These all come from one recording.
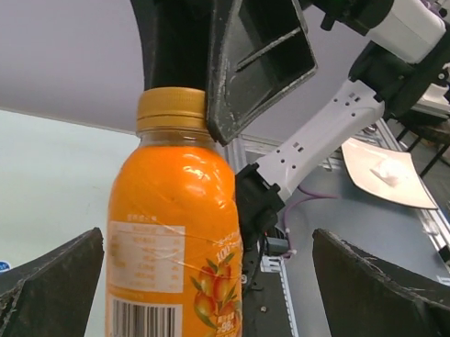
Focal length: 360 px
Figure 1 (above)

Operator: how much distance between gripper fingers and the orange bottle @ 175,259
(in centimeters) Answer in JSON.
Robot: {"value_cm": 1.5}
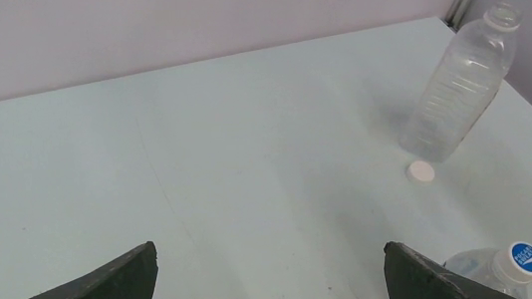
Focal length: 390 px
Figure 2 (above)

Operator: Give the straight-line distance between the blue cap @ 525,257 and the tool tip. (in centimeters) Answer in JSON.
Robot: {"value_cm": 24.7}
